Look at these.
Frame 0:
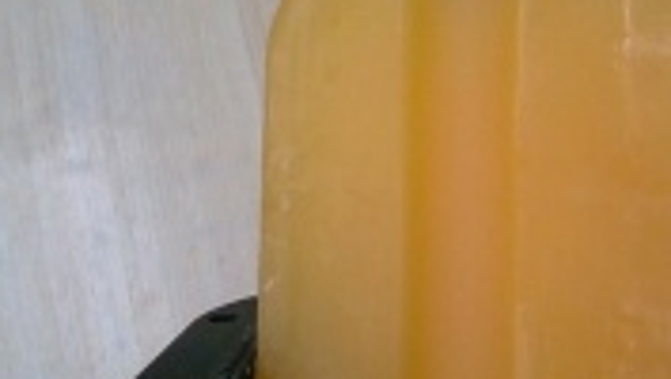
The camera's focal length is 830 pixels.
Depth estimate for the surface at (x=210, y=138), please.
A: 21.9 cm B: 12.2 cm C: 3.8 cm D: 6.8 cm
A
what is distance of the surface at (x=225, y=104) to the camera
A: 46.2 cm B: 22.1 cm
B
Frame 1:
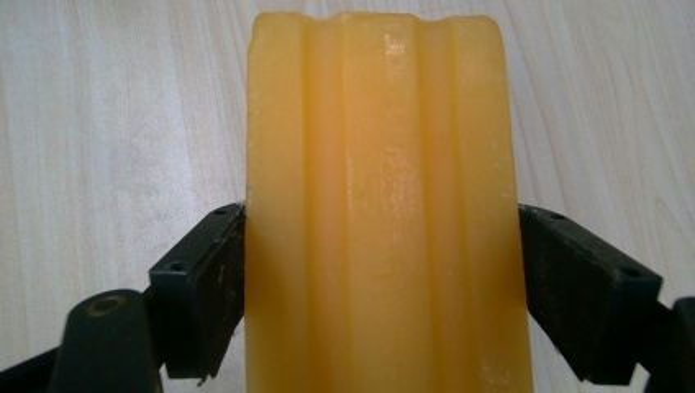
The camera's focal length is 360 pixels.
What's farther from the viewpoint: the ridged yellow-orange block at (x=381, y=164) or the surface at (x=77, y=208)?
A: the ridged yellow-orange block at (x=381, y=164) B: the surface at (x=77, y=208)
B
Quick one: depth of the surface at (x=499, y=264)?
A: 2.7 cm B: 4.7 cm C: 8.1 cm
C
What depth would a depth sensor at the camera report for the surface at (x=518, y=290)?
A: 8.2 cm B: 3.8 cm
A
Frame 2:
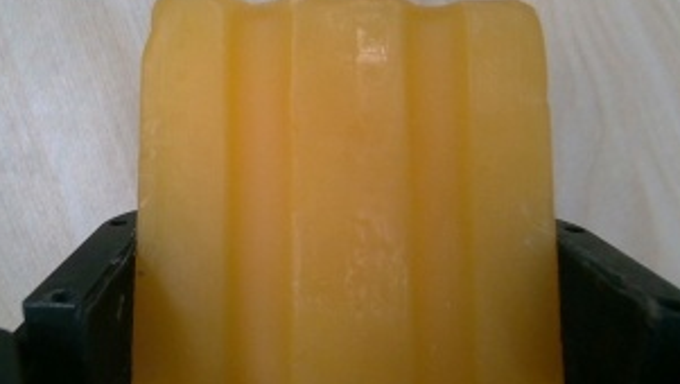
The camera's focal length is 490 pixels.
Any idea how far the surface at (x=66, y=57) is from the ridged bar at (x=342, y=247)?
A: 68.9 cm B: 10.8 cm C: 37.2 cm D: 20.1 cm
B
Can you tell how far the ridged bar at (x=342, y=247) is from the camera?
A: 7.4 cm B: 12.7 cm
A
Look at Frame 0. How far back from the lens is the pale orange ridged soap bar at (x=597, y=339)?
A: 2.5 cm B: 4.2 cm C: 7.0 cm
C
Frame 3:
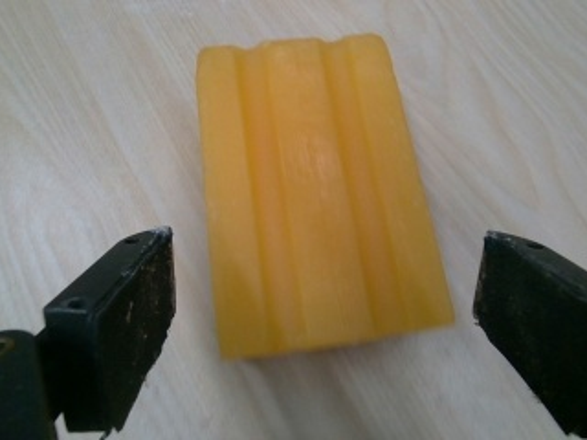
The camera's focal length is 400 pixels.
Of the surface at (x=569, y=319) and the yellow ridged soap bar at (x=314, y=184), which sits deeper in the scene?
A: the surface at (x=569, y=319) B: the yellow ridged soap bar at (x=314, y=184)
B
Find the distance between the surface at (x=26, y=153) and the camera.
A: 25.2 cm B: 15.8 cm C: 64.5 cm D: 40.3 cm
B
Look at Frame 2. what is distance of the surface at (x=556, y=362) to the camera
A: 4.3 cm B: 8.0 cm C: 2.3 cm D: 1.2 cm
B
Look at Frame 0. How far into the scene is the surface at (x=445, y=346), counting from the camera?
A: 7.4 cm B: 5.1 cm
A
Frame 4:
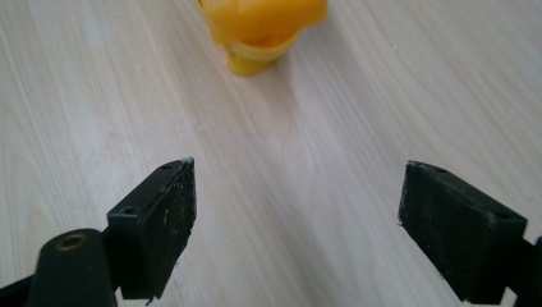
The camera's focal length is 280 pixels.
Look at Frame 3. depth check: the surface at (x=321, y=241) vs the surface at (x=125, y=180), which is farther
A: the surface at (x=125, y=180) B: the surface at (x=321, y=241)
A
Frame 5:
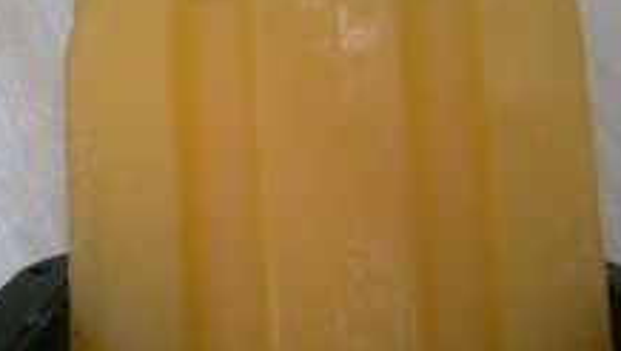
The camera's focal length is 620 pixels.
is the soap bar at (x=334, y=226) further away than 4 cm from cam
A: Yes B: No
A
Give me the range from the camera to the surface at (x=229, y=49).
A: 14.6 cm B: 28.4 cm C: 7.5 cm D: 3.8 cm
C
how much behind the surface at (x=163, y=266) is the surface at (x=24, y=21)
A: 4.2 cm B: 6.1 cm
A
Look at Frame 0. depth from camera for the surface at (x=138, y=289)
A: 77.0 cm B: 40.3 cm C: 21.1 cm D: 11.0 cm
C
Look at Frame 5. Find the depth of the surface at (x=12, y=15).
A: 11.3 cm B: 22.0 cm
A
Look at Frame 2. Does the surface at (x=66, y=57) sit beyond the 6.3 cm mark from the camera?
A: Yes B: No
A
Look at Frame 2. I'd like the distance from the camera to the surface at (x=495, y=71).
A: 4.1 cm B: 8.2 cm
B
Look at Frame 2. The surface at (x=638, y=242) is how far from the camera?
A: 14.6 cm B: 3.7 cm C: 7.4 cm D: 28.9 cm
A
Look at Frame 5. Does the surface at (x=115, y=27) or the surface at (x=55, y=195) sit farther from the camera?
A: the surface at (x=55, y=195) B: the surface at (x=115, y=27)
A
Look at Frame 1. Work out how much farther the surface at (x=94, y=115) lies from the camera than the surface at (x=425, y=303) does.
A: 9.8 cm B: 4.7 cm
A
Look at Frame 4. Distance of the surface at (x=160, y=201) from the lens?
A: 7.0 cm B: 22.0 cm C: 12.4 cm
A
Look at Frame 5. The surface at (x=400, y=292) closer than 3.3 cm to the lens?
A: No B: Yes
A
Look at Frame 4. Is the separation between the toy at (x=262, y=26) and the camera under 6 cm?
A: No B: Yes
A
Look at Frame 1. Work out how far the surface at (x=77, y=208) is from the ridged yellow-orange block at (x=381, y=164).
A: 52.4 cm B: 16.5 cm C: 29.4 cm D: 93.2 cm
B
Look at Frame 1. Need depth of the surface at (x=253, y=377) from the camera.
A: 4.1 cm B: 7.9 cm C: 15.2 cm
B
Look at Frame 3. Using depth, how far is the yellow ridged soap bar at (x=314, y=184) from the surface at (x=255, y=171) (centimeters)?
2.0 cm
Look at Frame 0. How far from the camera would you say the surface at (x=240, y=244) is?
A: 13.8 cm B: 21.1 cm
B
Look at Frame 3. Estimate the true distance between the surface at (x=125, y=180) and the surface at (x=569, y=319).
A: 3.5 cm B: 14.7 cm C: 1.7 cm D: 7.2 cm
B
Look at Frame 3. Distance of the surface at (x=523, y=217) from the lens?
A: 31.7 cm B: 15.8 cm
B
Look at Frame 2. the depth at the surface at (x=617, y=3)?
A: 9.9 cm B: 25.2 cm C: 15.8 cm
C
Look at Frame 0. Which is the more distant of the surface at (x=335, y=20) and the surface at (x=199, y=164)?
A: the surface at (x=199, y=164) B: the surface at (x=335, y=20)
A
